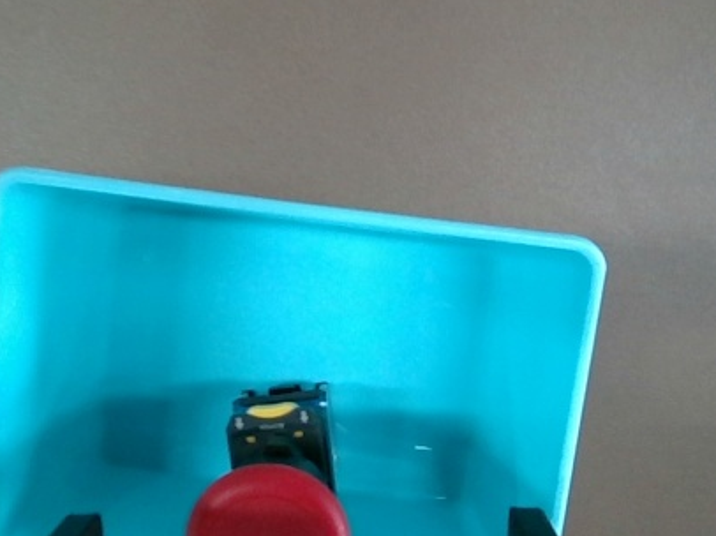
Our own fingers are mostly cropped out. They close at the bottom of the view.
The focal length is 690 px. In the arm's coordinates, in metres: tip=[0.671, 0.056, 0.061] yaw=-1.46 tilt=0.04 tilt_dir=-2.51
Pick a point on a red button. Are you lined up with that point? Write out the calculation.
Red button: at (267, 529)
Spot straight below the gripper: (310, 526)
Gap right in the image: about -0.010 m
Gap up in the image: about 0.004 m
Image right, in the arm's axes = (cos(yaw), sin(yaw)) = (cos(-1.46), sin(-1.46)) = (0.111, -0.994)
Image up, in the arm's axes = (-sin(yaw), cos(yaw)) = (0.994, 0.111)
Move = gap right * image right + gap up * image up = -0.010 * (0.111, -0.994) + 0.004 * (0.994, 0.111) = (0.003, 0.010) m
Goal = tip + move = (0.671, 0.056) + (0.003, 0.010) = (0.674, 0.066) m
Distance to move = sqrt(0.003^2 + 0.010^2) = 0.010 m
Lined up (within 0.02 m)? 0.010 < 0.02, so yes
